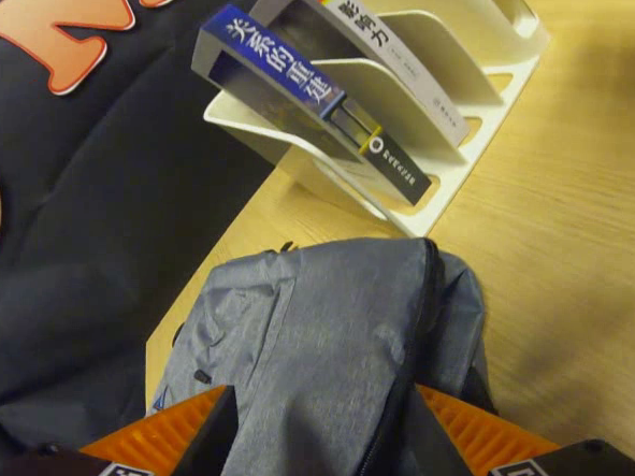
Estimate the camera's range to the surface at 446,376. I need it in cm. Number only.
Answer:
15.7
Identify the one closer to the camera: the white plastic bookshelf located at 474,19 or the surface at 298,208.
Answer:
white plastic bookshelf located at 474,19
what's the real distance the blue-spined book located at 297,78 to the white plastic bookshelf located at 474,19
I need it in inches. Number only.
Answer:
9.1
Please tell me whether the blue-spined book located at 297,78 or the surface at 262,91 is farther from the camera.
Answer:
surface at 262,91
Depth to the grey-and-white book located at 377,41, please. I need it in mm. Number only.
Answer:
237
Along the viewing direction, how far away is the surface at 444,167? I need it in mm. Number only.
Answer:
294
